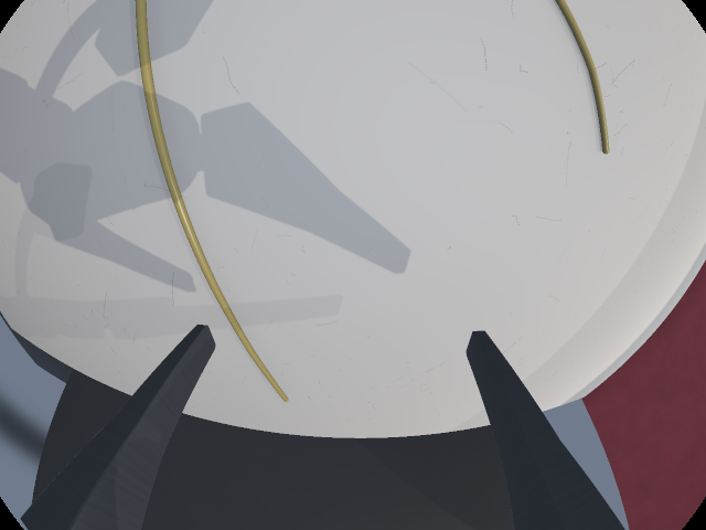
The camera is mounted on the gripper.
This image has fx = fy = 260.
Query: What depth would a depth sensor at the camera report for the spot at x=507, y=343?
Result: Close to 17.6 cm.
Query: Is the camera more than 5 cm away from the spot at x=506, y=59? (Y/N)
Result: Y.
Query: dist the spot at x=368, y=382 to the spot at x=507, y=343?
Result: Straight line: 11.4 cm.
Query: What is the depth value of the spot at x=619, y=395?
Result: Maybe 37.5 cm.
